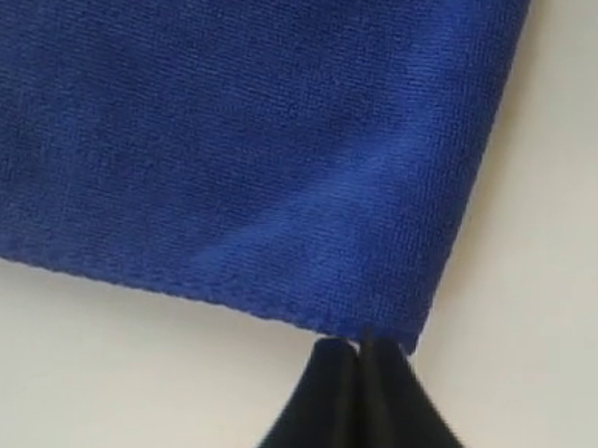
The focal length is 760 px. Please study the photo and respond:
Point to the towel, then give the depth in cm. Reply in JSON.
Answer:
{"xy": [197, 57], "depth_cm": 19.2}

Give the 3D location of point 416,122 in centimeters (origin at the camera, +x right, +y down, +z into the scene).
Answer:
(2.9, -2.5, 18.7)

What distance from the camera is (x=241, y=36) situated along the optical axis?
0.627ft

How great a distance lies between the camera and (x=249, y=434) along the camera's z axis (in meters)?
0.215

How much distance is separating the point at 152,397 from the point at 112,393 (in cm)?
1.1

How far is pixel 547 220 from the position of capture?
20.5cm

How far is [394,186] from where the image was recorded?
0.184 meters

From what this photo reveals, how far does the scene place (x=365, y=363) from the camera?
10.5cm

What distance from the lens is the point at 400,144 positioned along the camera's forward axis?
187mm

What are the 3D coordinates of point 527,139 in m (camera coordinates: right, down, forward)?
(0.062, -0.023, 0.203)

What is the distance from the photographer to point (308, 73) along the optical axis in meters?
0.193

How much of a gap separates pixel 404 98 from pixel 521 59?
37 mm

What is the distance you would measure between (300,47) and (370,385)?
0.376 feet

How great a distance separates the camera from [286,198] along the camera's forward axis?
0.193 metres

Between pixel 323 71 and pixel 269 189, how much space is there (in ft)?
0.108
